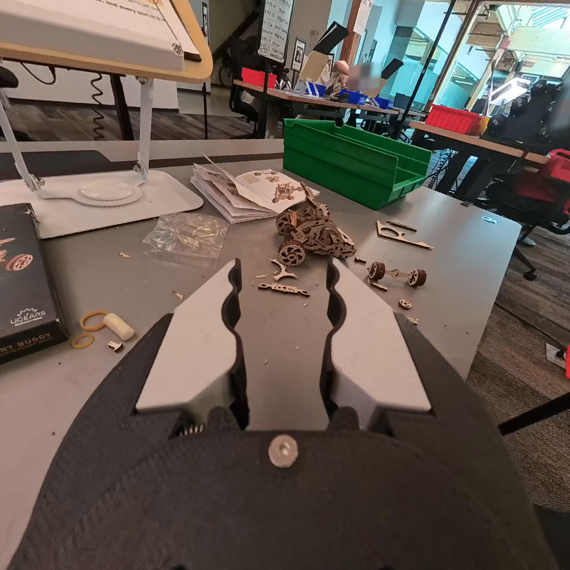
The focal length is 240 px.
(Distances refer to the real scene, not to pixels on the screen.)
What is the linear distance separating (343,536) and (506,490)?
0.115 feet

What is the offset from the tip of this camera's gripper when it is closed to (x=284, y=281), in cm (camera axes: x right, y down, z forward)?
(-0.1, 1.2, 12.5)

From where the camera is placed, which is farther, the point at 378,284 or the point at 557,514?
the point at 378,284

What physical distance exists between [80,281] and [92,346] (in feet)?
0.26

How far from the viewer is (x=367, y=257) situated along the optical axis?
34.7 cm

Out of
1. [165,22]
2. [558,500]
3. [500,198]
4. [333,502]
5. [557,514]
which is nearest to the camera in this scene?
[333,502]

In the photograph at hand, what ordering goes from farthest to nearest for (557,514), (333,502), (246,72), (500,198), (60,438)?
(246,72) > (500,198) > (557,514) > (60,438) > (333,502)

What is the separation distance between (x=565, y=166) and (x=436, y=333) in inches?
81.35

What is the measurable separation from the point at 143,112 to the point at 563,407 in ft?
3.46

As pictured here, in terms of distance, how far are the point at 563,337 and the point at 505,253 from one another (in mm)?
1593

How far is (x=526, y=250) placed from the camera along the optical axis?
2.29 metres

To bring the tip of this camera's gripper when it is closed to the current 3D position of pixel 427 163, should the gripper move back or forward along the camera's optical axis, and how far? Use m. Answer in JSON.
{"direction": "forward", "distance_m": 0.403}

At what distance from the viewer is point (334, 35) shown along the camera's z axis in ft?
6.84

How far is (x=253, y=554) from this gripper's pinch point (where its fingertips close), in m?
0.13

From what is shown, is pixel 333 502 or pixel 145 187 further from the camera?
pixel 145 187

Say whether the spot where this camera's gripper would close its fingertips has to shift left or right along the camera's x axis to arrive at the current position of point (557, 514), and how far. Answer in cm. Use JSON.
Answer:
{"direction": "right", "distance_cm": 19.2}

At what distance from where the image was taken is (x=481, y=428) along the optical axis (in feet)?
0.19

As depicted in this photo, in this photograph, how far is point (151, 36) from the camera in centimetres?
26.8

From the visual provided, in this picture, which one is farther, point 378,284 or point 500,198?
point 500,198

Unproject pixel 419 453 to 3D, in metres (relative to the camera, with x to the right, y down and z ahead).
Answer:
(0.027, 0.034, 0.049)

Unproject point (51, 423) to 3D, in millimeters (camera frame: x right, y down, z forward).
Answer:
(-139, 82, 142)

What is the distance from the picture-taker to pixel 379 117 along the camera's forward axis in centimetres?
346.5

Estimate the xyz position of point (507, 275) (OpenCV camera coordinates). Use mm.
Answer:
(1715, -70, 1844)

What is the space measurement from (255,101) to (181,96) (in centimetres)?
284.4

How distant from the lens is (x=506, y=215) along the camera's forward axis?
177.4 cm

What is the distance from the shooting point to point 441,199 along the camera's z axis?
24.86 inches

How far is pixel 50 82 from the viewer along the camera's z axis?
117.34 inches
